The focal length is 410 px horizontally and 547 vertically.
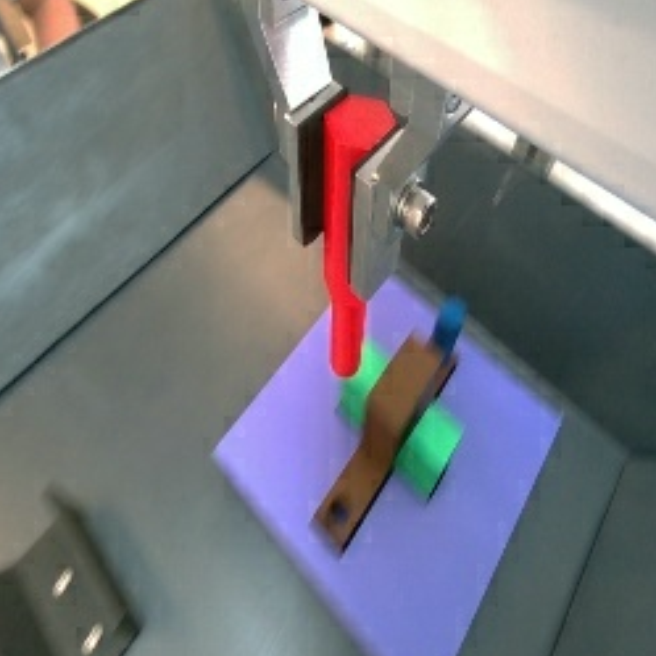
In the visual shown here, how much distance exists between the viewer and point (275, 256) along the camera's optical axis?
537 mm

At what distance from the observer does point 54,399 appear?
0.446m

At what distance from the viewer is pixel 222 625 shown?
1.169 feet

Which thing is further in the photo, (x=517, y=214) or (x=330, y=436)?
(x=517, y=214)

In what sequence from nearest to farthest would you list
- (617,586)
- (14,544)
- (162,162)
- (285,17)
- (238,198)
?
1. (285,17)
2. (617,586)
3. (14,544)
4. (162,162)
5. (238,198)

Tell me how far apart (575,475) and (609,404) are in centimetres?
6.5

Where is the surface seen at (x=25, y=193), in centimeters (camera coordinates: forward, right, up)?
(45.6, -34.3, 11.4)

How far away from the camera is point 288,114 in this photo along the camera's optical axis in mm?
126

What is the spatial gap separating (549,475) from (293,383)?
0.269 metres

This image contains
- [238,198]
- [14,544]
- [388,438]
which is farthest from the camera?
[238,198]

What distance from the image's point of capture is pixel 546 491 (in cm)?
41.0

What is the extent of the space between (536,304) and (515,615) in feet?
0.745

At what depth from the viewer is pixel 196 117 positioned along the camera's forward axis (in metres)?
0.560

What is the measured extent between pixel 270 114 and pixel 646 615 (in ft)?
1.969

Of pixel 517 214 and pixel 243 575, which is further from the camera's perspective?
pixel 517 214

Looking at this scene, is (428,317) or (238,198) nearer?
(428,317)

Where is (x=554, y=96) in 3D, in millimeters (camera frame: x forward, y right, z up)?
(61, 33, 26)

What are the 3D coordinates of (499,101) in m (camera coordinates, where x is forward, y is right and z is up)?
(0.067, 0.028, 0.028)

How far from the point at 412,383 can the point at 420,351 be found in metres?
0.023

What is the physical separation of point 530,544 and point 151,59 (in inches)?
23.94

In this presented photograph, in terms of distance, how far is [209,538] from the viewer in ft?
1.269

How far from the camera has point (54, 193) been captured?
472 millimetres

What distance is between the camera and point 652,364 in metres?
0.374
